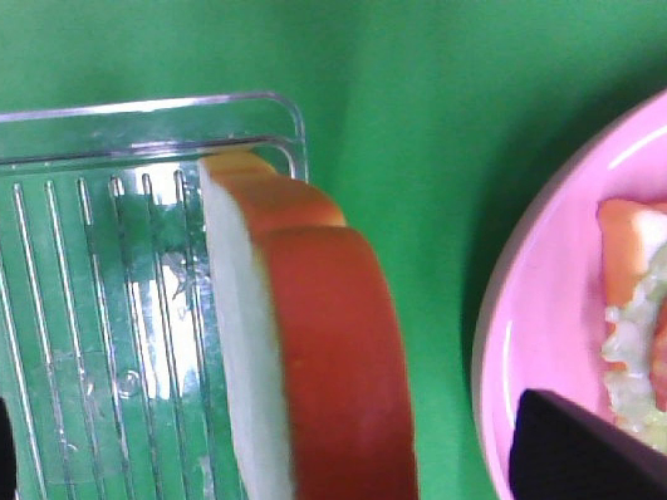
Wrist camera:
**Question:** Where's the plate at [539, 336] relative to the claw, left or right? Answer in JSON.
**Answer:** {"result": "right"}

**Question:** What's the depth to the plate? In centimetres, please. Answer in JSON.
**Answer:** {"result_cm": 22.8}

